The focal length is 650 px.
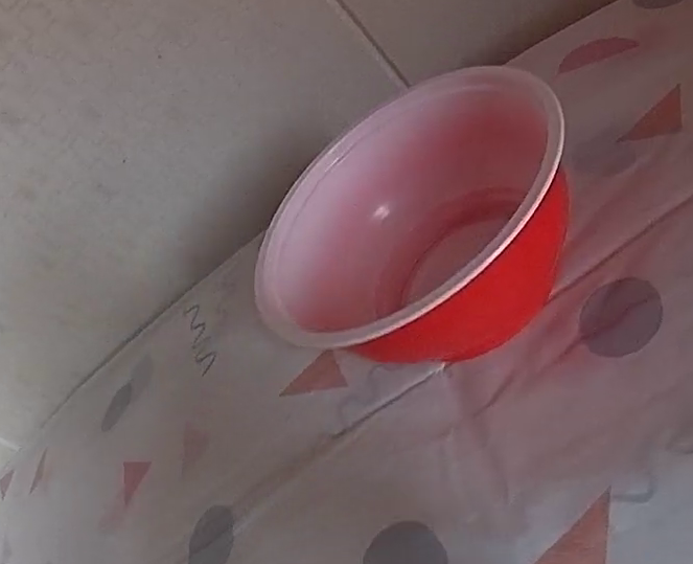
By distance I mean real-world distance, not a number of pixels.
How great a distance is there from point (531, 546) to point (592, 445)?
0.033 metres

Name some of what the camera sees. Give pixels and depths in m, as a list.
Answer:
- red bowl (438, 217): 0.256 m

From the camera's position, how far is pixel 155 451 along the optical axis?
1.015ft

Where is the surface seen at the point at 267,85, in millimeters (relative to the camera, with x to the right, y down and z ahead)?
(-48, -112, 353)

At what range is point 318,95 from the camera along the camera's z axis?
363 mm

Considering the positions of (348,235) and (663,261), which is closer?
(663,261)

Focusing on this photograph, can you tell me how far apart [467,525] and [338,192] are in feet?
0.438

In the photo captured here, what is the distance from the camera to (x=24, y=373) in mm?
425

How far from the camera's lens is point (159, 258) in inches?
15.83

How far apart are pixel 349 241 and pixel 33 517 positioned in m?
0.297

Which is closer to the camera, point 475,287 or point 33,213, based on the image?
point 475,287

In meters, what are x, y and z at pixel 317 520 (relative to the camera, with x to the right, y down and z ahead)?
(-0.012, 0.082, 0.213)

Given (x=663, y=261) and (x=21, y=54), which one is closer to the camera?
(x=663, y=261)

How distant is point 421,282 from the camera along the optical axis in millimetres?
249

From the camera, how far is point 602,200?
0.699ft

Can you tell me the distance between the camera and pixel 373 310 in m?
0.245

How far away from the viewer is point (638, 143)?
21.9cm

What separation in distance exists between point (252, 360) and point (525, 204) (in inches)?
6.68
